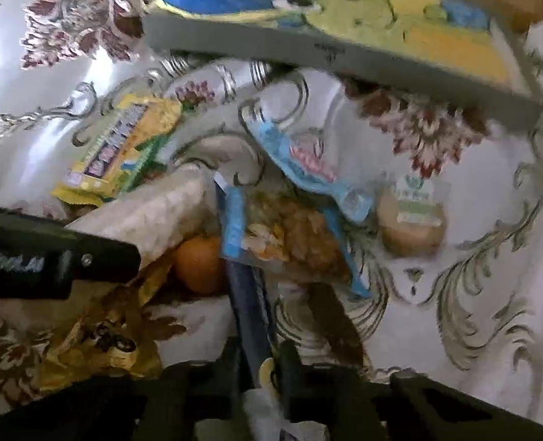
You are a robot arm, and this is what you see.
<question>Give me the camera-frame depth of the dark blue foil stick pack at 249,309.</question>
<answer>About 154 mm</answer>
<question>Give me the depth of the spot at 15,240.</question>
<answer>About 81 mm</answer>
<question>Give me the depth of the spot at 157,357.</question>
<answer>About 158 mm</answer>
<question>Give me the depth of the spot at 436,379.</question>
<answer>About 167 mm</answer>
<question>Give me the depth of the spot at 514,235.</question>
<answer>About 238 mm</answer>
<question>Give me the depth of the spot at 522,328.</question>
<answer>About 148 mm</answer>
